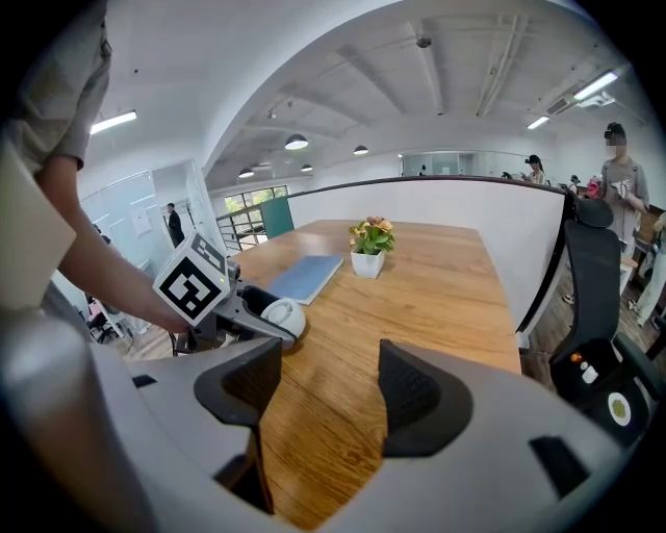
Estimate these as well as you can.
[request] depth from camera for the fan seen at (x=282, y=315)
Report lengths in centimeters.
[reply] 23.1
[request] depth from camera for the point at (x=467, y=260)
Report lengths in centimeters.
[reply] 37.9
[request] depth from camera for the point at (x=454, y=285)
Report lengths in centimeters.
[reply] 30.2
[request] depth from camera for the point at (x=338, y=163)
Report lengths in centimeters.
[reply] 551.6
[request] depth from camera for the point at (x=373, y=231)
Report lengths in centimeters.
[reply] 32.8
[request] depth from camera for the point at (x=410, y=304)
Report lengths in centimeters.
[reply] 28.2
